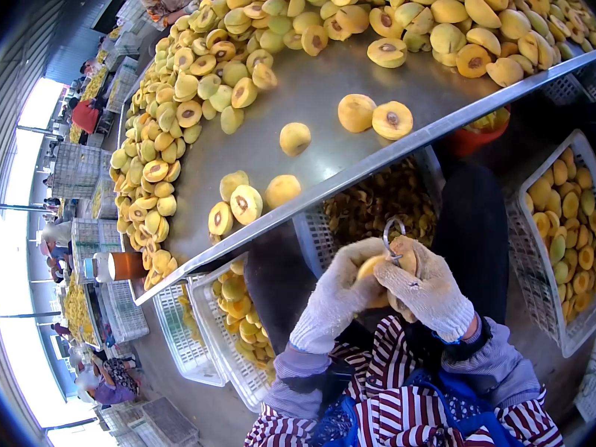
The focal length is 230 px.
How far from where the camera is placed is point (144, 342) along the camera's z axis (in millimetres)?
1592

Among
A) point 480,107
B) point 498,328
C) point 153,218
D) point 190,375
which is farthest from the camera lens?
point 190,375

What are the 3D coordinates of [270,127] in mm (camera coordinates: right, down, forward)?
(-59, -197, 442)

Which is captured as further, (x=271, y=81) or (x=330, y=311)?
(x=271, y=81)

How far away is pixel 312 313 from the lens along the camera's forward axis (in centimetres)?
26.1

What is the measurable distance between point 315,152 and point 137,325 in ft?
6.43

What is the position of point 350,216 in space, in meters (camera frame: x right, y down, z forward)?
(0.157, -0.022, 0.670)

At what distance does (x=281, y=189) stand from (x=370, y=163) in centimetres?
16.0

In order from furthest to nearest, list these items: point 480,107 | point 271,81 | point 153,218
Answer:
point 153,218, point 271,81, point 480,107

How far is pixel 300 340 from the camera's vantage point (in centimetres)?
26.1

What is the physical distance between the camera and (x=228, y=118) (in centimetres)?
46.6

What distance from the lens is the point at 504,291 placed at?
0.22m

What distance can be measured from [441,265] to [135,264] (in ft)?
2.94

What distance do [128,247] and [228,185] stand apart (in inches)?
23.75

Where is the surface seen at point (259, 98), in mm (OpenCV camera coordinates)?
(-89, -281, 459)

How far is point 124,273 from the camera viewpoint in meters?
0.63

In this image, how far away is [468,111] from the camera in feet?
0.74

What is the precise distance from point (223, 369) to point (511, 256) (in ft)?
3.48

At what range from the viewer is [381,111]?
0.30 m

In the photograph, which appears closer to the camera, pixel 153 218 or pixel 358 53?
pixel 358 53

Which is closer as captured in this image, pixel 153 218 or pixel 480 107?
pixel 480 107

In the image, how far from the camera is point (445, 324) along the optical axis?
18.2 cm

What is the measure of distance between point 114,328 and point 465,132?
258.6cm
